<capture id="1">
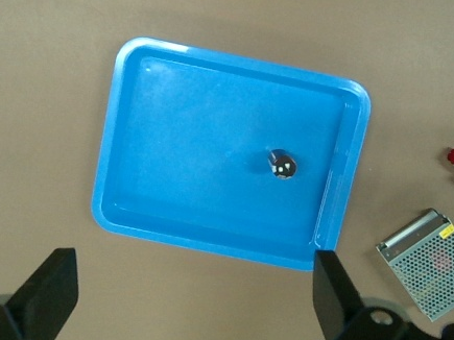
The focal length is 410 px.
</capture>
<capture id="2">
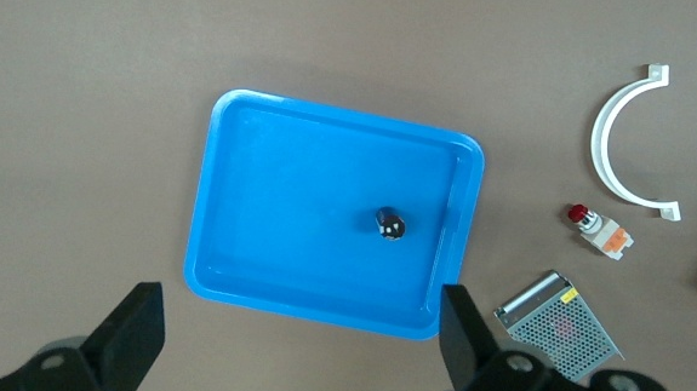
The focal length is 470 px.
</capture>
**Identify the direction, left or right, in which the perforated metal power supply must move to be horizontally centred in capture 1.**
left

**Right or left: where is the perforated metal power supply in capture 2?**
right

